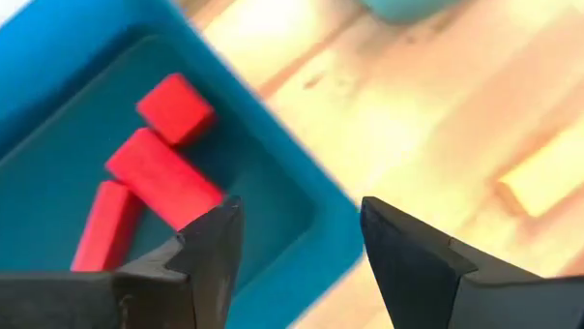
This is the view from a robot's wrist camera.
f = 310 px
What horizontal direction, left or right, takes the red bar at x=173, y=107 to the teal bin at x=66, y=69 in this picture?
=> Left.
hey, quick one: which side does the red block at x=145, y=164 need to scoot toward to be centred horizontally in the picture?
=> Right.
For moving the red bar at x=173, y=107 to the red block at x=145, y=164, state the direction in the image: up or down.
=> Down.
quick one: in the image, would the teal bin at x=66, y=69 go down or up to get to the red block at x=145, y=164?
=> Down.
